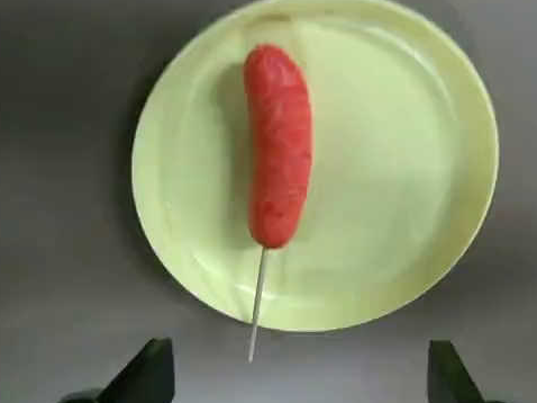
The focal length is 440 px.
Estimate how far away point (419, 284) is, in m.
0.255
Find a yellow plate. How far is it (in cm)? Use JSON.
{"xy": [415, 157], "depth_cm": 23.6}
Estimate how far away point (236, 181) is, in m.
0.227
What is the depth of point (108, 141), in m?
0.210
